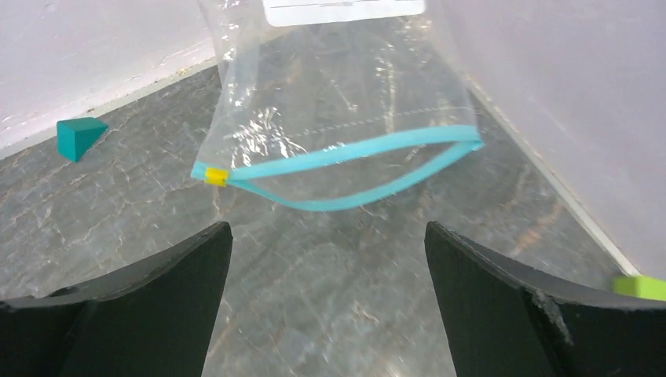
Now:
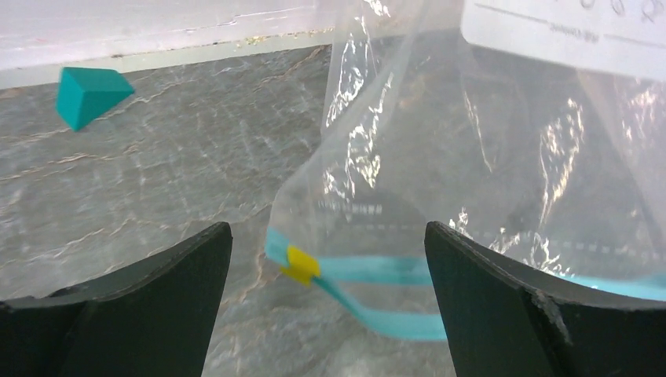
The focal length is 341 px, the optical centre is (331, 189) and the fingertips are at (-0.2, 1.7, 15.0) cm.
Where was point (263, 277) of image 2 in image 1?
[220, 211]
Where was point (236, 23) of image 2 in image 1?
[165, 63]
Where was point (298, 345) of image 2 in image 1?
[253, 245]
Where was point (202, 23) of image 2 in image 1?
[142, 70]
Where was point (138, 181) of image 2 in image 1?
[125, 179]
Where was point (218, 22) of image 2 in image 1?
[153, 66]
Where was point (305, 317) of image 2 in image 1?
[253, 227]
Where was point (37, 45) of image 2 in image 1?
[35, 117]
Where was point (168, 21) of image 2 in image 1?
[119, 75]
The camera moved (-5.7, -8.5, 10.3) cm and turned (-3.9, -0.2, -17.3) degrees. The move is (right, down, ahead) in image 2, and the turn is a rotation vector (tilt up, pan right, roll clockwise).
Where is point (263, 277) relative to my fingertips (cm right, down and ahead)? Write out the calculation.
Match in image 1: (220, 211)
Lens distortion: small
With the camera's turn undone = (220, 211) rotated by (3.9, 0.2, 17.3) degrees = (223, 154)
Disparity in y = 154 - 277 = -123 px
Pixels from centre = 154 - 189 = -35 px
Depth = (focal length · move down - pixels from centre · move ahead) / disparity = (341 · (-8.5) - (-35) · 10.3) / (-123) = (-2898.5 - (-360.5)) / (-123) = -2538 / (-123) = 20.6 cm
Right of the camera = (x - centre x) · depth / focal length = (263 - 331) · 20.6 / 341 = -4.1 cm
Down from the camera = (y - centre y) · depth / focal length = (277 - 189) · 20.6 / 341 = 5.3 cm
Offset = (right, down, depth) - fingertips = (-4.1, 5.3, 20.6) - (-0.2, 1.7, 15.0) = (-3.9, 3.6, 5.6) cm
Between the fingers? no
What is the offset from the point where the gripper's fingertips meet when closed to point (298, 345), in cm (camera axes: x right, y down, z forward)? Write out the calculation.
Match in image 1: (253, 245)
Lens distortion: small
With the camera's turn undone = (253, 245) rotated by (3.9, 0.2, 17.3) degrees = (245, 196)
Disparity in y = 196 - 345 = -149 px
Pixels from centre = 196 - 189 = 7 px
Depth = (focal length · move down - pixels from centre · move ahead) / disparity = (341 · (-8.5) - 7 · 10.3) / (-149) = (-2898.5 - 72.1) / (-149) = -2970.6 / (-149) = 19.9 cm
Right of the camera = (x - centre x) · depth / focal length = (298 - 331) · 19.9 / 341 = -1.9 cm
Down from the camera = (y - centre y) · depth / focal length = (345 - 189) · 19.9 / 341 = 9.1 cm
Offset = (right, down, depth) - fingertips = (-1.9, 9.1, 19.9) - (-0.2, 1.7, 15.0) = (-1.7, 7.4, 4.9) cm
Between the fingers? no
